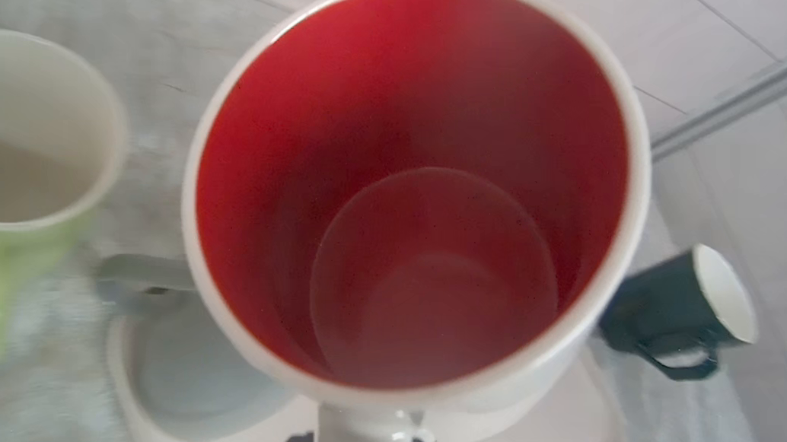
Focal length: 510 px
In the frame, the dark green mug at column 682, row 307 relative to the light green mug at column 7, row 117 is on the right.
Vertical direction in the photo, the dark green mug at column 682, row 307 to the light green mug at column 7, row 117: up.
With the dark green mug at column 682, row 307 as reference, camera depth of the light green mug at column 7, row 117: closer.
